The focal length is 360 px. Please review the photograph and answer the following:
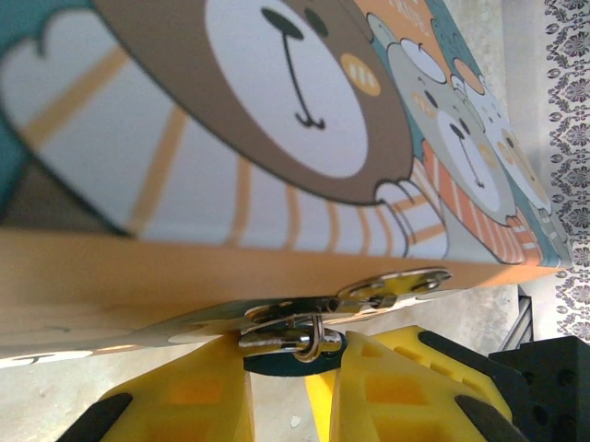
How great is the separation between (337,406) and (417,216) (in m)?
0.04

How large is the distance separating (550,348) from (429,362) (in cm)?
5.5

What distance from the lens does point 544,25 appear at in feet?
1.64

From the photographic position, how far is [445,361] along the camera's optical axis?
0.405ft

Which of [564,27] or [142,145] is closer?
[142,145]

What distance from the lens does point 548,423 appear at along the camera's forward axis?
4.85 inches

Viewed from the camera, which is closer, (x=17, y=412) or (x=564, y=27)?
(x=17, y=412)

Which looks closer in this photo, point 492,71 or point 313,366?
point 313,366

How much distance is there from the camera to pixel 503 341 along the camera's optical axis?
1.605 ft

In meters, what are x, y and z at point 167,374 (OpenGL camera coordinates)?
(-0.024, -0.030, -0.071)

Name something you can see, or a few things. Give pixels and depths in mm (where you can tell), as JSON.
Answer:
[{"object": "bear-printed tin", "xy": [277, 101]}, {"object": "metal hasp", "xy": [392, 285]}, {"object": "padlock", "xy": [277, 364], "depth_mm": 81}]

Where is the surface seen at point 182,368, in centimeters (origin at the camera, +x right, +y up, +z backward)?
(-2.2, -2.9, -7.3)

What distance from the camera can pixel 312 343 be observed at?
0.07 meters

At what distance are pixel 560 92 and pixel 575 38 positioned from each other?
0.07m

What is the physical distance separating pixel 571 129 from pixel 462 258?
59.5 cm

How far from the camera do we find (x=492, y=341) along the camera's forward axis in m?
0.46

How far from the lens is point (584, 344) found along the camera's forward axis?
5.30 inches

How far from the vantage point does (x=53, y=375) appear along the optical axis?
12.0 cm
